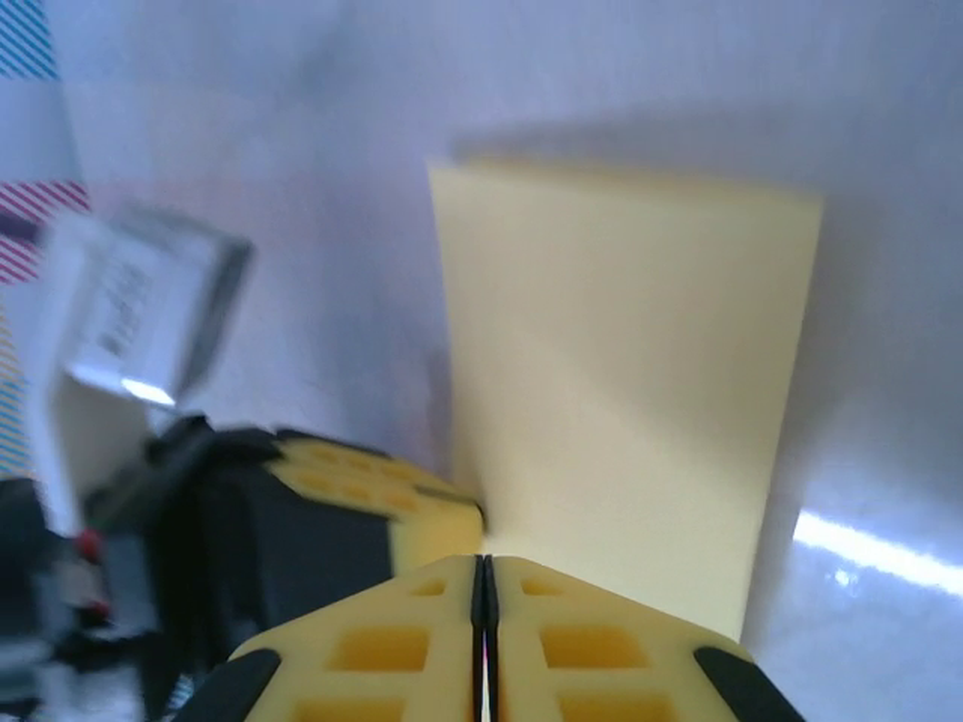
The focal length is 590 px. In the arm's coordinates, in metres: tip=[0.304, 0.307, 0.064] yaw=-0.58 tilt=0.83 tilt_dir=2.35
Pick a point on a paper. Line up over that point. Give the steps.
Paper: at (632, 376)
Where the gripper would land: (669, 470)
Error right in the image ≈ -0.010 m
Error up in the image ≈ 0.019 m
Image right, in the arm's axes = (cos(yaw), sin(yaw)) = (cos(-0.58), sin(-0.58)) = (0.836, -0.548)
Image up, in the arm's axes = (-sin(yaw), cos(yaw)) = (0.548, 0.836)
Move = error right · image right + error up · image up = -0.010 · (0.836, -0.548) + 0.019 · (0.548, 0.836) = (0.002, 0.021) m
New position = tip + move = (0.304, 0.307) + (0.002, 0.021) = (0.306, 0.328) m
Length of the move = √(0.002² + 0.021²) = 0.021 m
Lined up before moving (within 0.02 m)? 0.021 ≥ 0.02, so no
